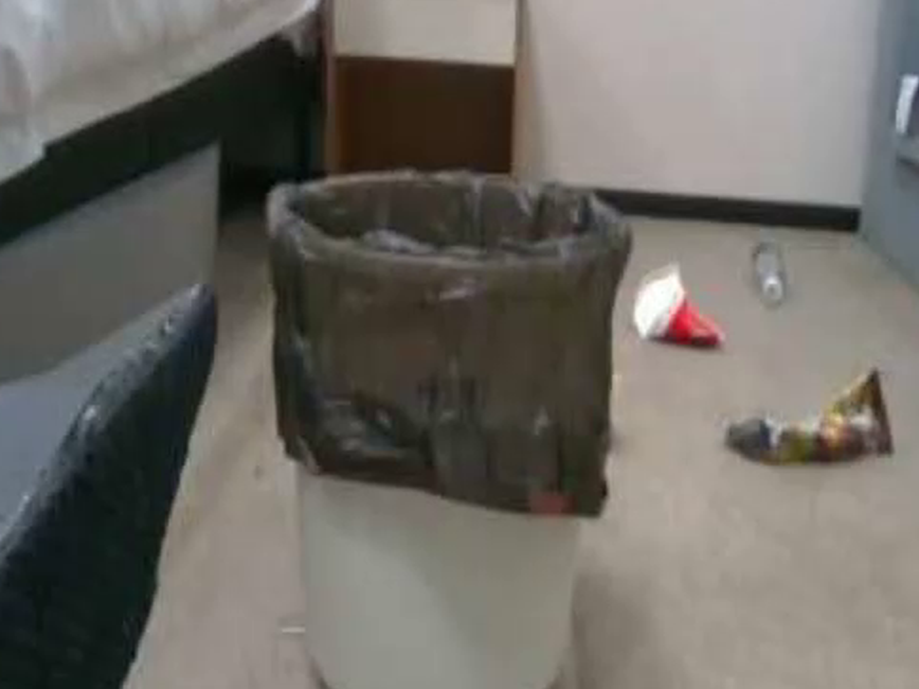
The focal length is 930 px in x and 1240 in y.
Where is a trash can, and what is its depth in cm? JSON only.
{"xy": [446, 301], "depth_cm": 53.1}
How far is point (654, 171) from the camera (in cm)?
208.2
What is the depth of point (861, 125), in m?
2.040
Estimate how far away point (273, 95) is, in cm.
167.1
